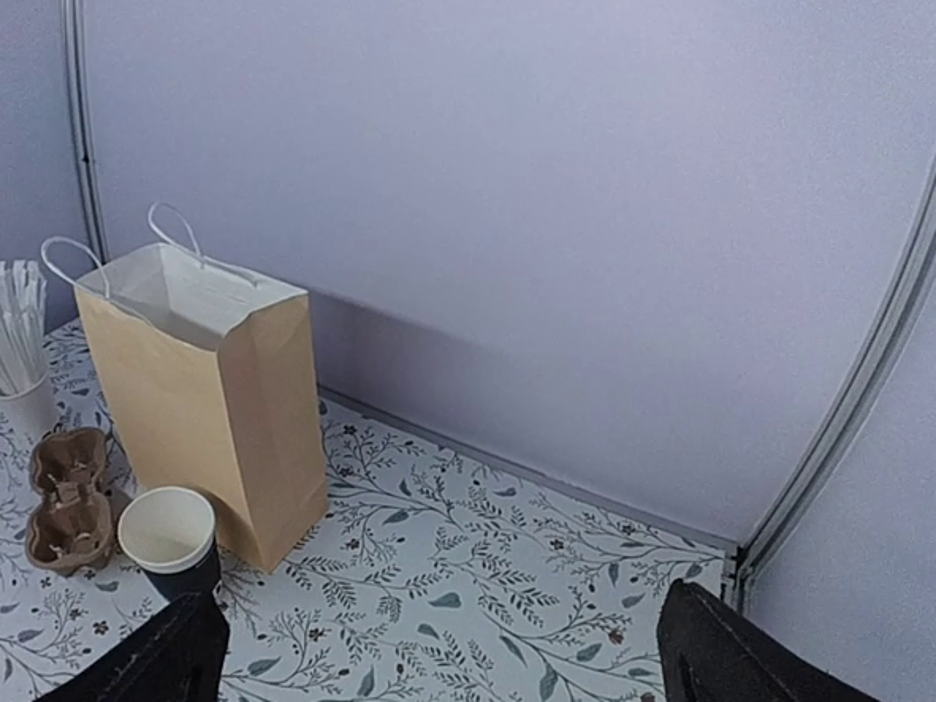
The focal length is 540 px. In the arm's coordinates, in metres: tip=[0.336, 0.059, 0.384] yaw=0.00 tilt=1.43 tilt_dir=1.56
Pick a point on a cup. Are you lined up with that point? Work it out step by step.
Cup: pixel (167, 526)
Where the gripper would land if it went straight down: below the image
Offset right in the image ≈ -0.225 m
Offset up in the image ≈ 0.232 m
Image right, in the arm's axes = (cos(yaw), sin(yaw)) = (cos(0.00), sin(0.00)) = (1.000, 0.000)
Image up, in the arm's axes = (-sin(yaw), cos(yaw)) = (0.000, 1.000)
Move = offset right * image right + offset up * image up = -0.225 * (1.000, 0.000) + 0.232 * (0.000, 1.000) = (-0.225, 0.232) m
Goal = tip + move = (0.336, 0.059) + (-0.225, 0.232) = (0.111, 0.291) m
Distance to move = sqrt((-0.225)^2 + 0.232^2) = 0.323 m
Lined up (within 0.02 m)? 0.323 >= 0.02, so no
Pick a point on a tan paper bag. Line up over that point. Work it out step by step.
Tan paper bag: pixel (173, 354)
Where the gripper would land if it went straight down: below the image
Offset right in the image ≈ -0.185 m
Offset up in the image ≈ 0.263 m
Image right, in the arm's axes = (cos(yaw), sin(yaw)) = (cos(0.00), sin(0.00)) = (1.000, 0.000)
Image up, in the arm's axes = (-sin(yaw), cos(yaw)) = (0.000, 1.000)
Move = offset right * image right + offset up * image up = -0.185 * (1.000, 0.000) + 0.263 * (0.000, 1.000) = (-0.185, 0.263) m
Goal = tip + move = (0.336, 0.059) + (-0.185, 0.263) = (0.151, 0.322) m
Distance to move = sqrt((-0.185)^2 + 0.263^2) = 0.322 m
Lined up before the move (within 0.02 m)? 0.322 >= 0.02, so no
